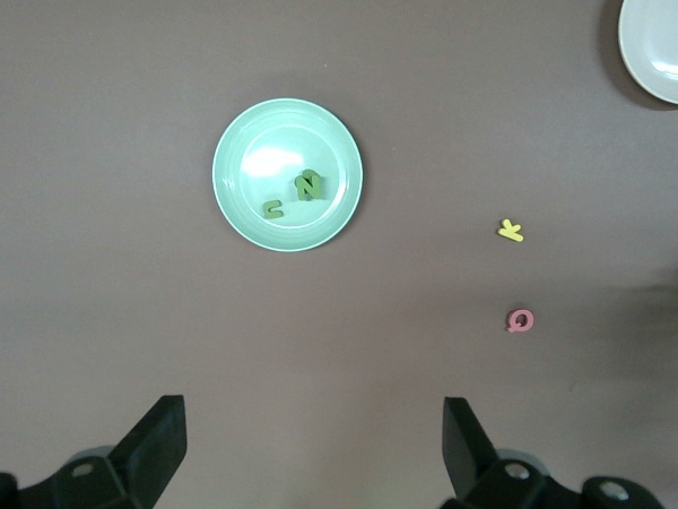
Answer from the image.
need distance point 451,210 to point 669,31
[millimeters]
341 mm.
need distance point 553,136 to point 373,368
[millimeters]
403 mm.
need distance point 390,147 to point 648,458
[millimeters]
597 mm.
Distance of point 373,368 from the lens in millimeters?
641 mm.
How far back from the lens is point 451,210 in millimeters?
598 mm.
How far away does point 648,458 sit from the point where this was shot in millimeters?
644 mm.
